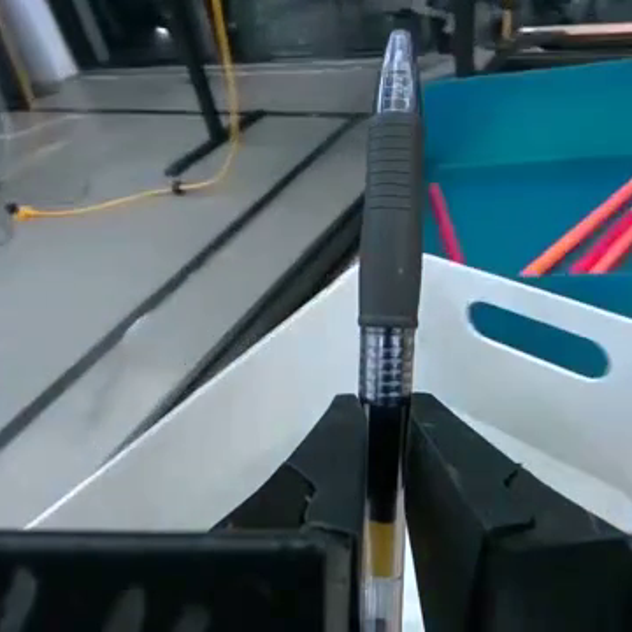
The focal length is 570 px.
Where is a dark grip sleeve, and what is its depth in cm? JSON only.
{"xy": [394, 167], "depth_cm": 9.3}
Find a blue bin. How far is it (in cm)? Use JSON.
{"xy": [543, 137], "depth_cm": 42.9}
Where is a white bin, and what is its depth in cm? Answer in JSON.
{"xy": [620, 436], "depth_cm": 20.7}
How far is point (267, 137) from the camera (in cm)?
282.5
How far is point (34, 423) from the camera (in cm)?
154.6
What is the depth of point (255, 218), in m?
2.214
